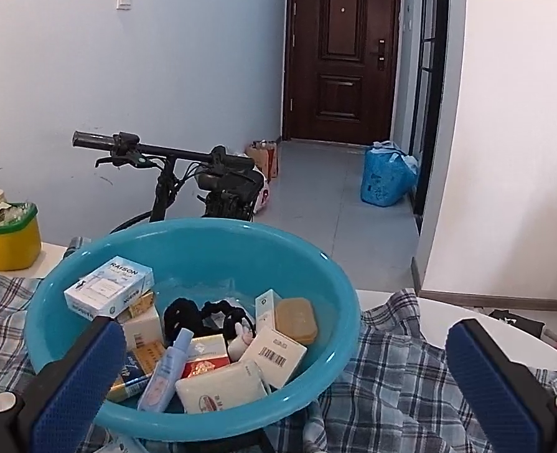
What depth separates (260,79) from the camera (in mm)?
3117

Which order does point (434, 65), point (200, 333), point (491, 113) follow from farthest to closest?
point (434, 65), point (491, 113), point (200, 333)

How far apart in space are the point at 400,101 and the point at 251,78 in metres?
1.523

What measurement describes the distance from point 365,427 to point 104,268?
12.53 inches

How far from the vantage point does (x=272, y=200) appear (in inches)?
108.15

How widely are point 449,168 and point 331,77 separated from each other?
9.158 ft

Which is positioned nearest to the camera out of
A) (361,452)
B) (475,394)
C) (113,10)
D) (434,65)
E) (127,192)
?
(475,394)

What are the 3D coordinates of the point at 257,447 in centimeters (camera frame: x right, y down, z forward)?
(-2.0, 20.3, 31.1)

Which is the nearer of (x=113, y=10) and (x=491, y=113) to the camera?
(x=113, y=10)

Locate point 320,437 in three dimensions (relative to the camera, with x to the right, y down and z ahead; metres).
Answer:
(0.037, 0.189, 0.304)

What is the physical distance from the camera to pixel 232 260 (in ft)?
1.691

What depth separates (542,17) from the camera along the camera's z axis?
1.049 metres

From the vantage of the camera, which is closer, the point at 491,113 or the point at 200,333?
the point at 200,333

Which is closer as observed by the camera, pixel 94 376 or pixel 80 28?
pixel 94 376

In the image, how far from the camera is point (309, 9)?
140.67 inches

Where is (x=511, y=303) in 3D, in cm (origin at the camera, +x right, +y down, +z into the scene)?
(113.9, 39.1, 160.8)

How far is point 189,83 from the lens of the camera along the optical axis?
1.869 meters

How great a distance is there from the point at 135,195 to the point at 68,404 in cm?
157.4

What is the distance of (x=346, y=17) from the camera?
3526 mm

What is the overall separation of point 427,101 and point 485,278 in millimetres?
1383

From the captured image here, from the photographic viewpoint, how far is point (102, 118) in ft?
4.040

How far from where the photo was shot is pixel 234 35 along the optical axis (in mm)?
2342

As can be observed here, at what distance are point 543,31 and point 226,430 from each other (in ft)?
5.307
